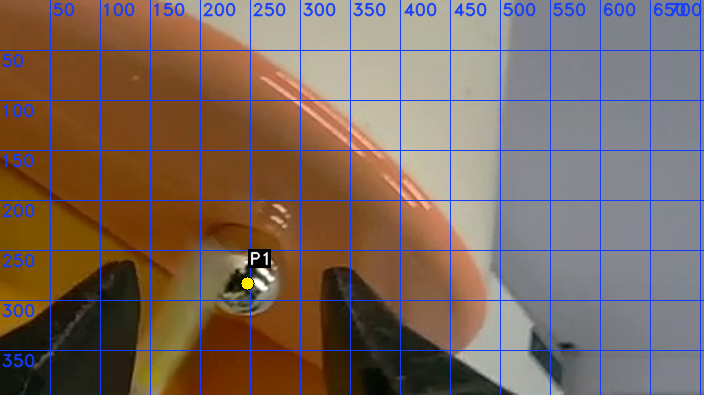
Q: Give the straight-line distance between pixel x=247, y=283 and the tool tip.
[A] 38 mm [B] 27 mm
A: B
